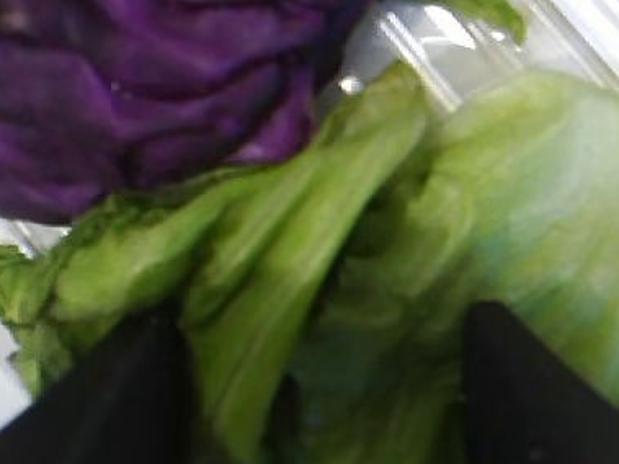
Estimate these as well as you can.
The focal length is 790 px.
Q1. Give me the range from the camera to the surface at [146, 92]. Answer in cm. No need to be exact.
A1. 11

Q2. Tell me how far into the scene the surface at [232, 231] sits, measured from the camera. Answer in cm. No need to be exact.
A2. 10

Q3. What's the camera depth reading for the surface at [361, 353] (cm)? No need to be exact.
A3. 11

